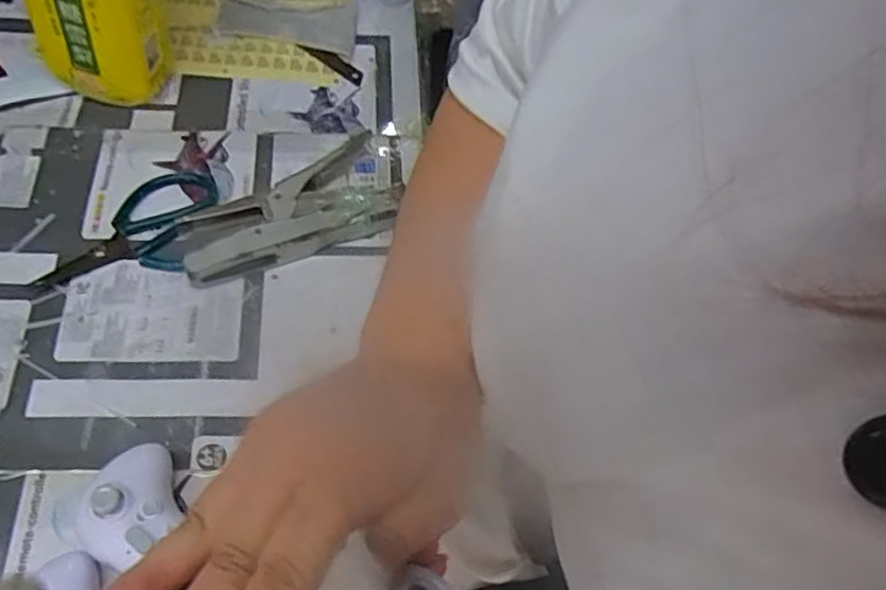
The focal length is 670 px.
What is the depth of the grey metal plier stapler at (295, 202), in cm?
52.5
